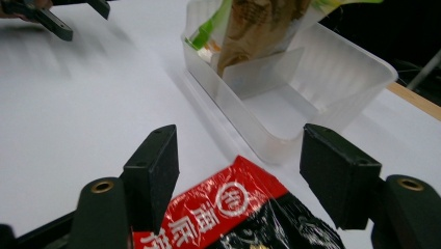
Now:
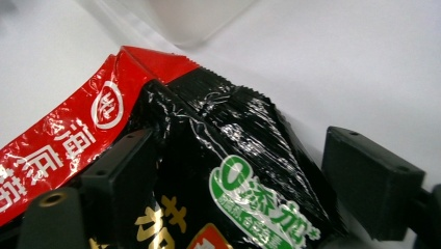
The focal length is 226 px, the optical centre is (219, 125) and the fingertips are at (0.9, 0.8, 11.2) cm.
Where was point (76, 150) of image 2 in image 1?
[206, 226]
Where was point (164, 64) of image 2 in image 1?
[268, 181]
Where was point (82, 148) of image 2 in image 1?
[210, 226]
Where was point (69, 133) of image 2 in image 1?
[200, 210]
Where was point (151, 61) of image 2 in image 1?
[261, 177]
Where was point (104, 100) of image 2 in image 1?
[230, 193]
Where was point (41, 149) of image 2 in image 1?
[183, 218]
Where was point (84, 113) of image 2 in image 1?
[211, 198]
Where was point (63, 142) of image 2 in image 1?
[197, 217]
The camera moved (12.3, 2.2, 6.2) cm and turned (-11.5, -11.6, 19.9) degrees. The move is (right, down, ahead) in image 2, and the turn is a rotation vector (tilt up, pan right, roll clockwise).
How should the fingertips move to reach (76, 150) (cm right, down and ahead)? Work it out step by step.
In image 1: (206, 226)
Lens distortion: small
Corrected for the turn = (206, 226) rotated by (11.5, 11.6, -19.9) degrees = (277, 169)
Disparity in x = 277 - 76 = 201 px
Pixels from centre = 277 - 219 = 58 px
Depth = (focal length * move right - pixels from centre * move ahead) / disparity = (226 * 12.3 - 58 * 6.2) / 201 = (2779.8 - 359.6) / 201 = 2420.2 / 201 = 12.0 cm
Right of the camera = (x - centre x) * depth / focal length = (76 - 219) * 12.0 / 226 = -7.6 cm
Down from the camera = (y - centre y) * depth / focal length = (150 - 125) * 12.0 / 226 = 1.3 cm
From the fingertips = (right, down, depth) - fingertips = (-7.6, 1.3, 12.0) - (0.9, 0.8, 11.2) = (-8.5, 0.5, 0.8) cm
Is that point where the fingertips would close? no
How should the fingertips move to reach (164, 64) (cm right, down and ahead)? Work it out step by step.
In image 1: (268, 181)
Lens distortion: small
Corrected for the turn = (268, 181) rotated by (11.5, 11.6, -19.9) degrees = (326, 109)
Disparity in x = 326 - 164 = 162 px
Pixels from centre = 326 - 219 = 107 px
Depth = (focal length * move right - pixels from centre * move ahead) / disparity = (226 * 12.3 - 107 * 6.2) / 162 = (2779.8 - 663.4) / 162 = 2116.4 / 162 = 13.1 cm
Right of the camera = (x - centre x) * depth / focal length = (164 - 219) * 13.1 / 226 = -3.2 cm
Down from the camera = (y - centre y) * depth / focal length = (64 - 125) * 13.1 / 226 = -3.5 cm
From the fingertips = (right, down, depth) - fingertips = (-3.2, -3.5, 13.1) - (0.9, 0.8, 11.2) = (-4.1, -4.3, 1.9) cm
Is that point where the fingertips would close? no
